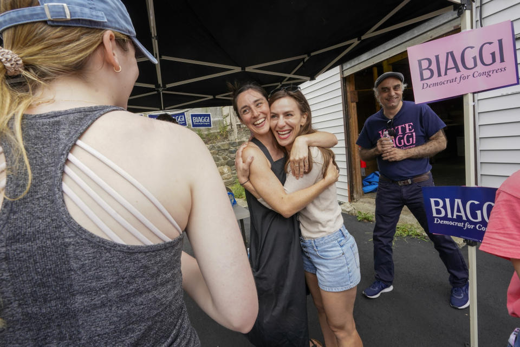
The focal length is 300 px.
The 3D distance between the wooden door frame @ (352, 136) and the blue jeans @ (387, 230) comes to two hundred eighteen centimetres.
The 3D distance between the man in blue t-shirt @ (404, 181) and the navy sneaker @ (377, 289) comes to eighty-five centimetres.
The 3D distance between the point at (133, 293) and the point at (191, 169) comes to thirty-four centimetres.
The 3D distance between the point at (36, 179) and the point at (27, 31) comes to thirty-seven centimetres.
